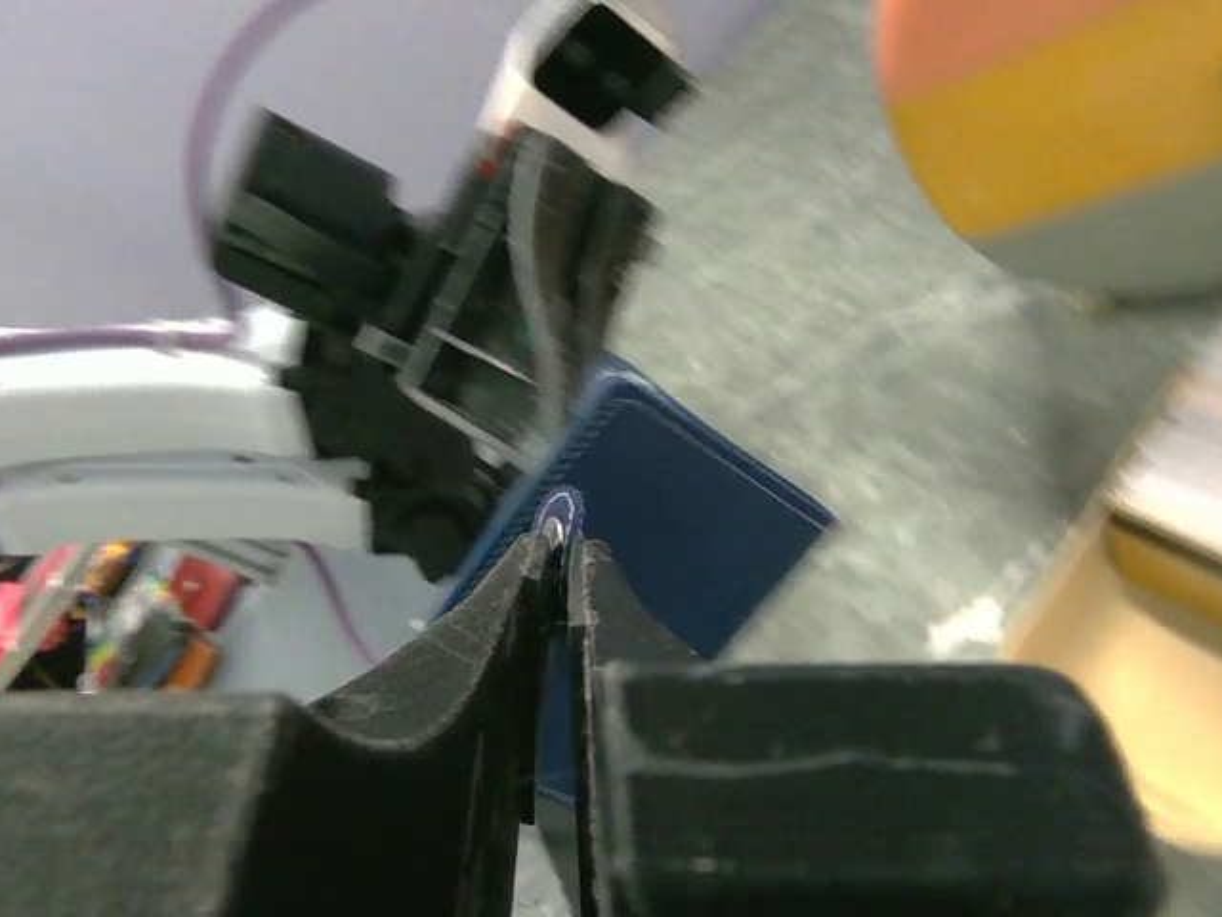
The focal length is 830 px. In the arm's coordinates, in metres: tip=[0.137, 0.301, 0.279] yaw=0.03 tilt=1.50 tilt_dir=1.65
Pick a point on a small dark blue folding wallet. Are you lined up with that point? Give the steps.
Small dark blue folding wallet: at (707, 526)
Going straight down, the gripper lands at: (1017, 816)
Error right in the image ~ -0.007 m
Error up in the image ~ 0.038 m
Image right, in the arm's axes = (cos(yaw), sin(yaw)) = (cos(0.03), sin(0.03)) = (1.000, 0.030)
Image up, in the arm's axes = (-sin(yaw), cos(yaw)) = (-0.030, 1.000)
Move = error right * image right + error up * image up = -0.007 * (1.000, 0.030) + 0.038 * (-0.030, 1.000) = (-0.008, 0.038) m
Goal = tip + move = (0.137, 0.301) + (-0.008, 0.038) = (0.129, 0.339) m
Length of the move = sqrt((-0.008)**2 + 0.038**2) = 0.039 m
Lined up (within 0.02 m)? 0.039 >= 0.02, so no
